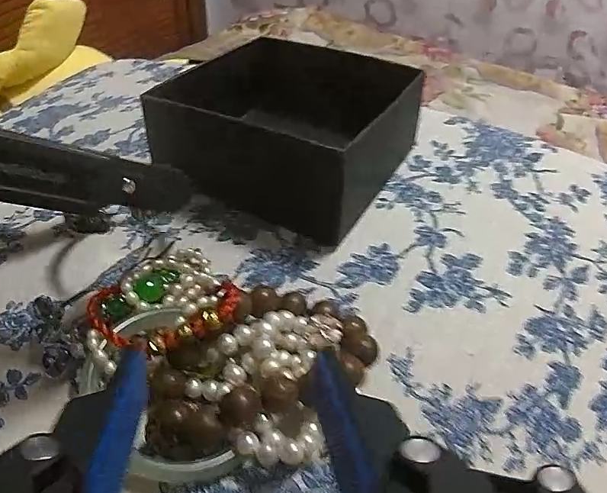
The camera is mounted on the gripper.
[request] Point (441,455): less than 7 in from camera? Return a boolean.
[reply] true
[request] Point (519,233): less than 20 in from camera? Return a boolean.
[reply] true
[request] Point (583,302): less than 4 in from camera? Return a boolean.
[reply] false
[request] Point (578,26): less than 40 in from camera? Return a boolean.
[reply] false
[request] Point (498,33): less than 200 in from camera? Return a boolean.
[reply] true
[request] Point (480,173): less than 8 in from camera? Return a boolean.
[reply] false
